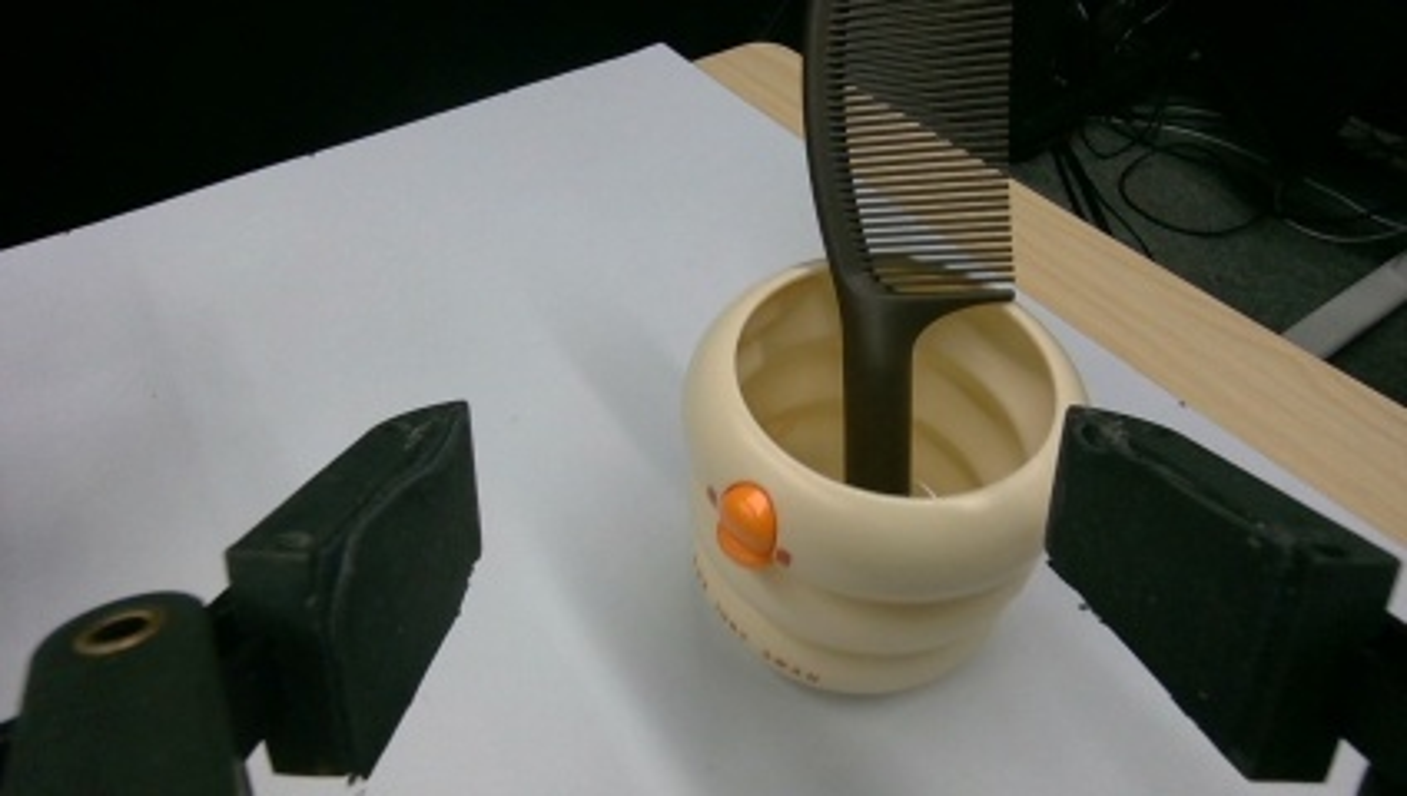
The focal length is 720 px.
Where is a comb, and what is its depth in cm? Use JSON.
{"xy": [907, 81], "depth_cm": 18.2}
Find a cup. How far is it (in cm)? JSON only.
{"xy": [861, 582], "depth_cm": 16.1}
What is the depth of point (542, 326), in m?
0.33
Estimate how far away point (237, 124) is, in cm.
73.7
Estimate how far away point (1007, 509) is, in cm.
15.4
